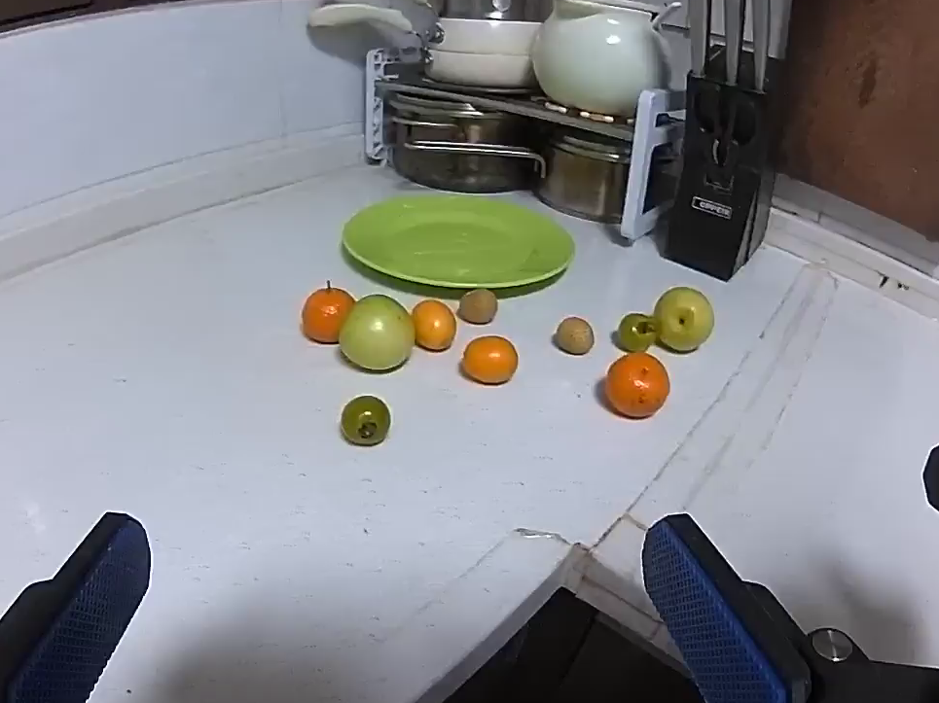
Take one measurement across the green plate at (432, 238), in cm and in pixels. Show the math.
Real size ≈ 22.1 cm
Opposite edges: (342, 233), (574, 250)
Size in pixels = √((574 - 342)² + (250 - 233)²) = 233 px
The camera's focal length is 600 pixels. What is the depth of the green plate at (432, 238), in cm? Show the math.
Depth = focal length × real size / size in pixels = 600 × 22.1 / 233 = 56.9 cm
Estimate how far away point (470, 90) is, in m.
0.661
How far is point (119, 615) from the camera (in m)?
0.089
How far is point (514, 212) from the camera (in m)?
0.626
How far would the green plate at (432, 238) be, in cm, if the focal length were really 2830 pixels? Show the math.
Depth = focal length × real size / size in pixels = 2830 × 22.1 / 233 = 268.4 cm
